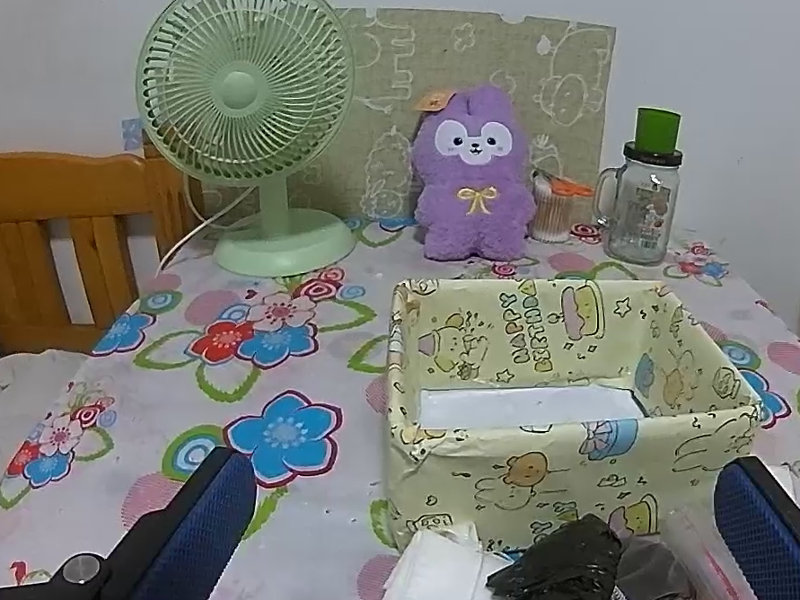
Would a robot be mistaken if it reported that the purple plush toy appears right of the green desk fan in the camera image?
No.

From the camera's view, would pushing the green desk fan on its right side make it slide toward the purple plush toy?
No.

